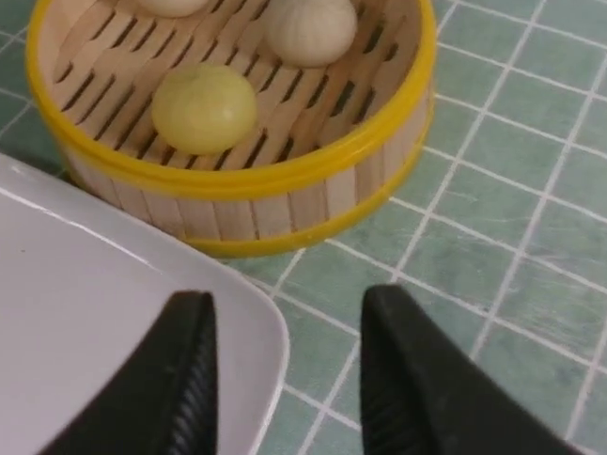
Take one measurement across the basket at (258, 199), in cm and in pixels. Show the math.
Actual size: about 20.9 cm
Edges: (28, 75), (431, 75)
Apparent size = 431 - 28 = 403 px
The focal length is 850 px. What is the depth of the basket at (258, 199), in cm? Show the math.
Distance from the camera = focal length * actual size / apparent size = 850 * 20.9 / 403 = 44.1 cm
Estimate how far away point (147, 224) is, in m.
0.44
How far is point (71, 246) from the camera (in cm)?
44.4
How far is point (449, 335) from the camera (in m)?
0.41
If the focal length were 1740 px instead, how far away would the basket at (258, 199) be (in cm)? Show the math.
Distance from the camera = focal length * actual size / apparent size = 1740 * 20.9 / 403 = 90.2 cm
